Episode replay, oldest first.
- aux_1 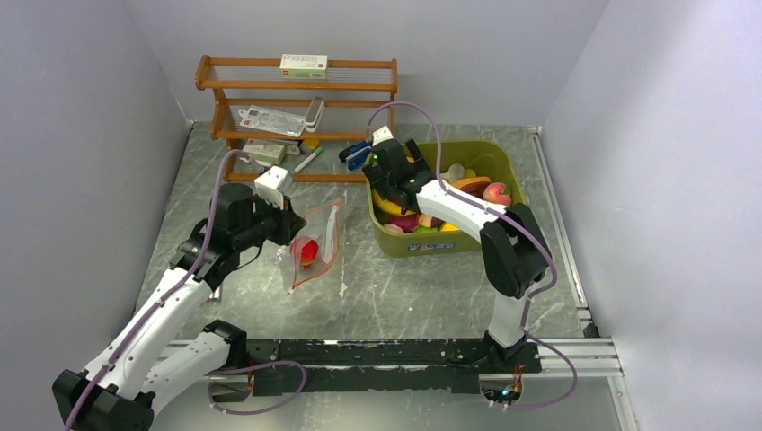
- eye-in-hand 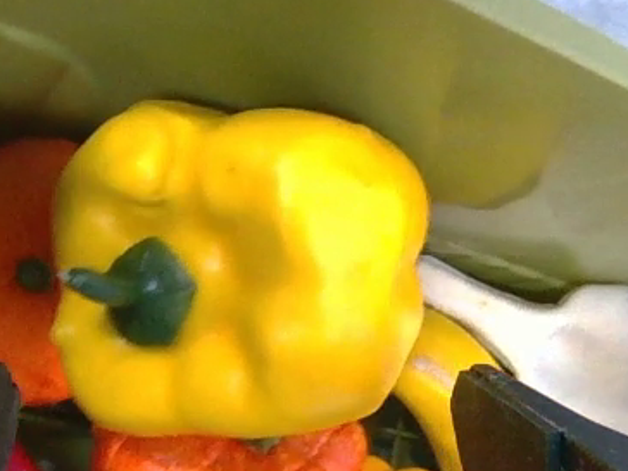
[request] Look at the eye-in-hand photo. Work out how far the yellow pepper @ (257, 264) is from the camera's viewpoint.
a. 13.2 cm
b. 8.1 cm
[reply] a. 13.2 cm
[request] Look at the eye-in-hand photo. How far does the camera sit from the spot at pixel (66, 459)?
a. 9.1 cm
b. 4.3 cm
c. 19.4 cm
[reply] c. 19.4 cm
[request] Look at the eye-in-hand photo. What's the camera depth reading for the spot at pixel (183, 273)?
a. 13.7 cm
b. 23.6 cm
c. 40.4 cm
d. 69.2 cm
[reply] a. 13.7 cm
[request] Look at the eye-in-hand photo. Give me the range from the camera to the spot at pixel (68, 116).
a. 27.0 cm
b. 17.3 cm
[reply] b. 17.3 cm
